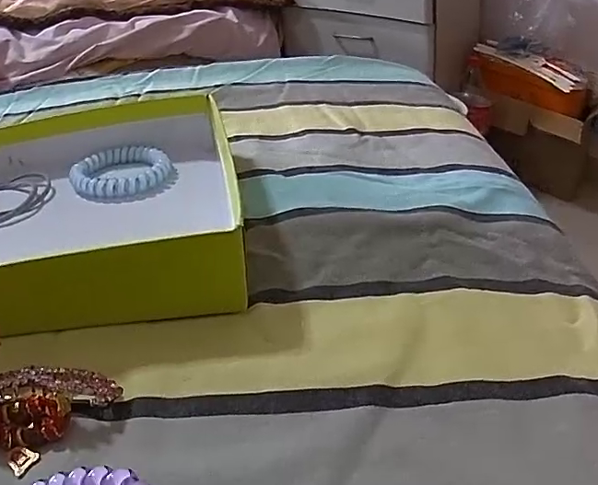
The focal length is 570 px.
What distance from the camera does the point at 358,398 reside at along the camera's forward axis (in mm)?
168

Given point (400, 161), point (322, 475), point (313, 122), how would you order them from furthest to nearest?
point (313, 122) → point (400, 161) → point (322, 475)

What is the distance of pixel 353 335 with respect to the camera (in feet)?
0.627

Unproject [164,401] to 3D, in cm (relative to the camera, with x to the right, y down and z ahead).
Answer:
(-4.1, 4.8, 16.4)

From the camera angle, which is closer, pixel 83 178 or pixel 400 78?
pixel 83 178

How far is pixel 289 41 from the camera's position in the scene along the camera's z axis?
53.79 inches

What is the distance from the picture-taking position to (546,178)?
141.2cm

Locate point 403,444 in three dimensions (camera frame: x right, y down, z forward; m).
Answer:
(0.032, 0.055, 0.154)

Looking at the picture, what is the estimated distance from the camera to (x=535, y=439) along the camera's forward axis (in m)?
0.156

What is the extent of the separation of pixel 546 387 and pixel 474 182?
0.136 metres

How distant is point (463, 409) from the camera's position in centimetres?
16.6

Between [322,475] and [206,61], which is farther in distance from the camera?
[206,61]

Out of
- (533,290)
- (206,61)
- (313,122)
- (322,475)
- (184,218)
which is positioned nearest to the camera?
(322,475)

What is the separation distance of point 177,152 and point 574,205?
1360 millimetres

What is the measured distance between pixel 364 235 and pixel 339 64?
0.851ft

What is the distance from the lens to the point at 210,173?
0.292 meters

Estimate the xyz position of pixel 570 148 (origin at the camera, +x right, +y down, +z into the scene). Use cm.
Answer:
(70.6, -27.3, 133.3)

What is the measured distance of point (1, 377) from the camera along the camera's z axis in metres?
0.161

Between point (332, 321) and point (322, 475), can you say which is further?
point (332, 321)

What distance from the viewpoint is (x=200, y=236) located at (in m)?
0.180

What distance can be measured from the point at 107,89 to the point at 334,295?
313 millimetres

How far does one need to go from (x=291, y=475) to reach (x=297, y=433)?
14 millimetres
